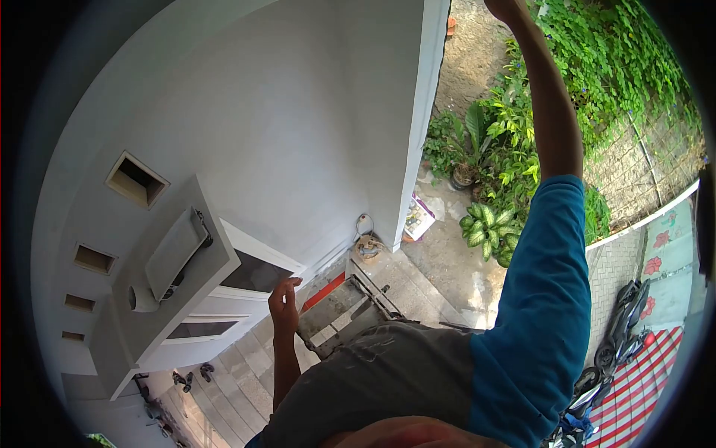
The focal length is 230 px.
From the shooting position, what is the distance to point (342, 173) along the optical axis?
1.395 meters

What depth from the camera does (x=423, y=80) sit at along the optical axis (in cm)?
59.3

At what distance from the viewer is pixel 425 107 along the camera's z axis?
2.384 feet

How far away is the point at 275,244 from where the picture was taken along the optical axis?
1550 mm

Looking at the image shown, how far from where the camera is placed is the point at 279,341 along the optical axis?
0.445 metres

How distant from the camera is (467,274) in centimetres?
257.0

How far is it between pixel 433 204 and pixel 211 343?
308.2 cm

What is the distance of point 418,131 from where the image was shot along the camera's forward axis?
83.1cm

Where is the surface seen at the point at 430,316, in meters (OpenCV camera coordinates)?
(0.741, 1.056, 2.344)

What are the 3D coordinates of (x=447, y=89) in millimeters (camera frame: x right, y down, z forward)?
(1035, -1661, 2388)

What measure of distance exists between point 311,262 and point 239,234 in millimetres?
1217

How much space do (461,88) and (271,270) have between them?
3.208 m

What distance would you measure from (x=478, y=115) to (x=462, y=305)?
217.0 cm

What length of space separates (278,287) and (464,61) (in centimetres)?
268.3

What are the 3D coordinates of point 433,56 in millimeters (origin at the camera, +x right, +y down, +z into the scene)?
(204, -487, 524)

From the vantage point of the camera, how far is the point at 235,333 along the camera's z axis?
2.072 m

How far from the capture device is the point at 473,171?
2540 mm

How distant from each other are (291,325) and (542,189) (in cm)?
54.1

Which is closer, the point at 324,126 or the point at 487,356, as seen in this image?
the point at 487,356
